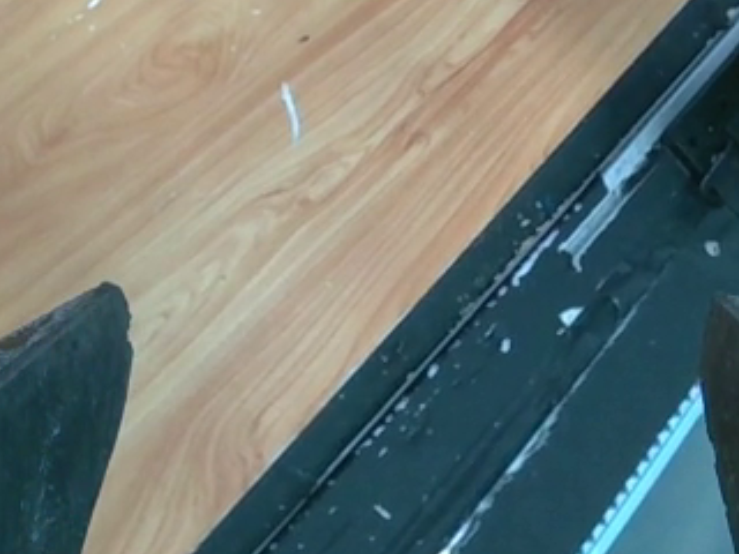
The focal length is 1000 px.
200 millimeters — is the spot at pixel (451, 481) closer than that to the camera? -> No.
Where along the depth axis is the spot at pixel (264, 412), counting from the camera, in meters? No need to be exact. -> 0.46
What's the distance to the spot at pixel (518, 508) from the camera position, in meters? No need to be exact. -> 0.49
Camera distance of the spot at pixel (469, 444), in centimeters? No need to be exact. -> 49
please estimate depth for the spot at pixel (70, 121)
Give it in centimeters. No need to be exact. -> 45
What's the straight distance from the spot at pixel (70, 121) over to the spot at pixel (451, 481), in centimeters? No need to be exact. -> 24
